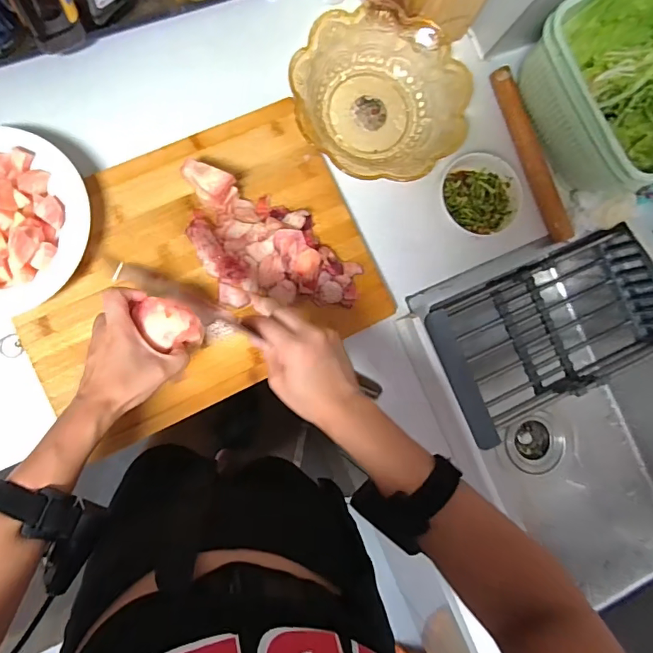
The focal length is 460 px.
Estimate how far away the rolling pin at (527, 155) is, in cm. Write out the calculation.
Edges: (498, 68), (564, 241)
Physical size ≈ 25.4 cm
Size in the image = √((564 - 498)² + (241 - 68)²) = 185 px
Distance = focal length × physical size / size in the image = 460 × 25.4 / 185 = 63.2 cm
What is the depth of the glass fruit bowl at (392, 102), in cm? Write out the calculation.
Edges: (290, 88), (473, 88)
Physical size ≈ 23.8 cm
Size in the image = 473 - 290 = 183 px
Distance = focal length × physical size / size in the image = 460 × 23.8 / 183 = 59.8 cm
